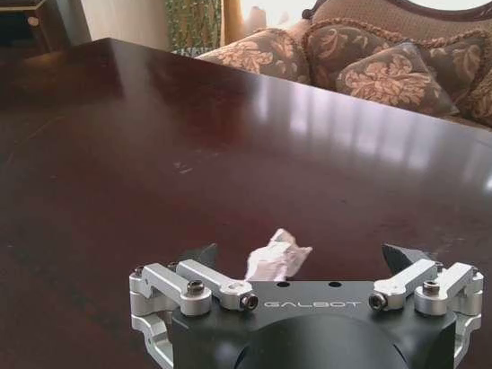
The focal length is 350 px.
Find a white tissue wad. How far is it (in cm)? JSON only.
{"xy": [272, 262], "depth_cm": 21.9}
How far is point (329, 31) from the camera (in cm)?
143.2
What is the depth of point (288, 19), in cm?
238.7
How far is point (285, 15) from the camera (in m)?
2.397
